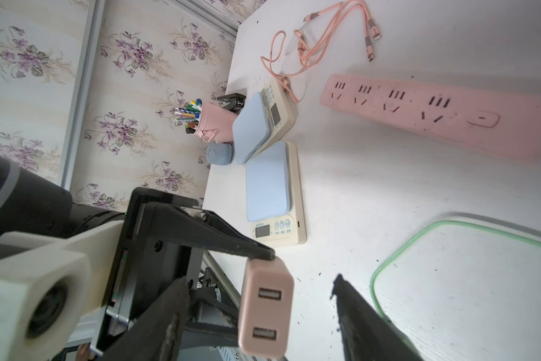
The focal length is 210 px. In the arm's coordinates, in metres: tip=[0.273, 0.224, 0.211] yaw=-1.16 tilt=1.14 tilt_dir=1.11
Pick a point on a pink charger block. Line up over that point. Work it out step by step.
Pink charger block: at (265, 310)
Where the gripper would land: (295, 286)
Gap right in the image: about -0.011 m
Gap up in the image: about -0.011 m
Image right, in the arm's axes = (cos(yaw), sin(yaw)) = (cos(-1.16), sin(-1.16)) = (0.399, -0.917)
Image up, in the arm's axes = (-sin(yaw), cos(yaw)) = (0.917, 0.399)
Move = gap right * image right + gap up * image up = -0.011 * (0.399, -0.917) + (-0.011) * (0.917, 0.399) = (-0.014, 0.006) m
New position = tip + move = (0.273, 0.224) + (-0.014, 0.006) = (0.259, 0.230) m
Length of the move = sqrt((-0.014)^2 + 0.006^2) = 0.015 m
Lined up already (within 0.02 m)? 0.015 < 0.02, so yes
